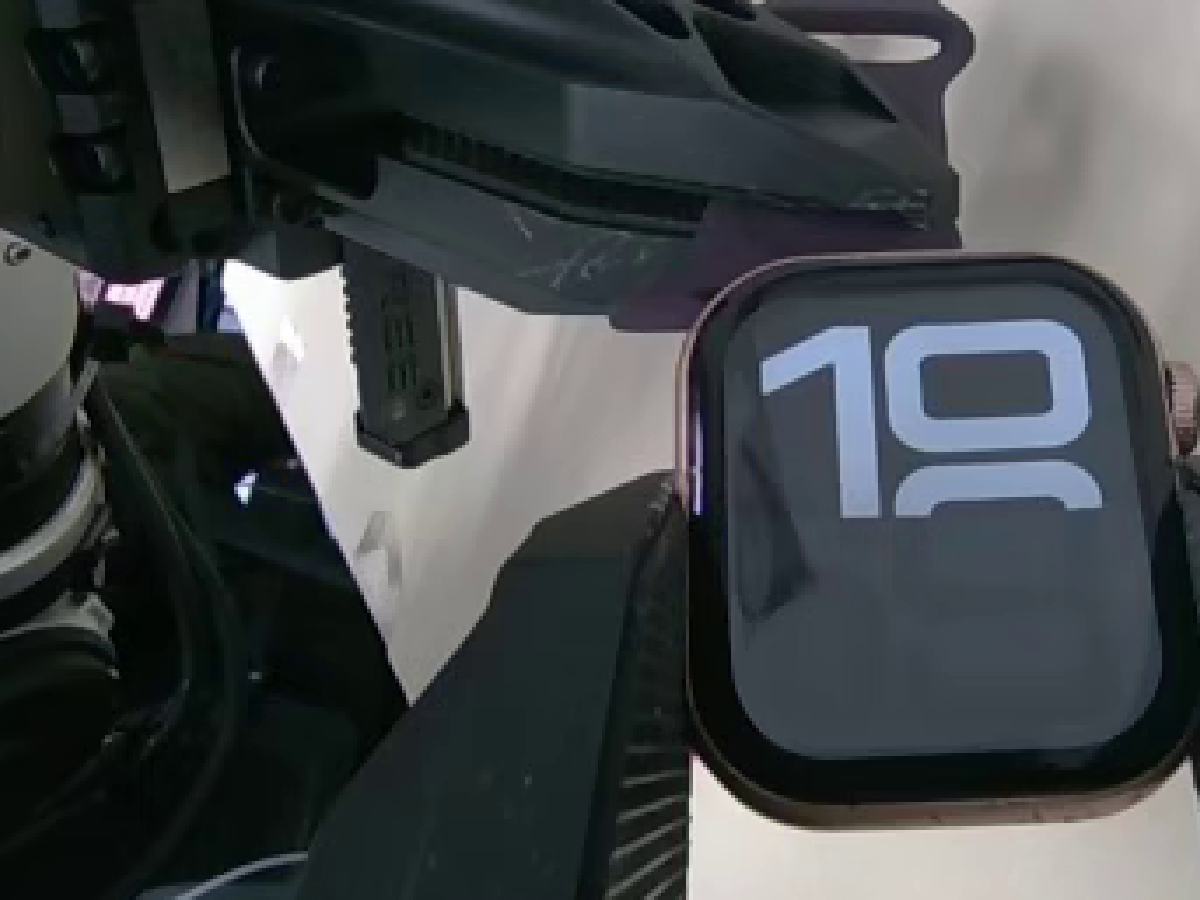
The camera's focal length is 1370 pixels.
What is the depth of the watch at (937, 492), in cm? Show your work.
Real size ≈ 4.0 cm
Edges: (930, 257), (949, 824)
Size in the image = √((949 - 930)² + (824 - 257)²) = 567 px
Depth = focal length · real size / size in the image = 1370 · 4.0 / 567 = 9.7 cm
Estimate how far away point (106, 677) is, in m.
0.323
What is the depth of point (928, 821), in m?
0.090
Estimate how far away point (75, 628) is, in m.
0.310
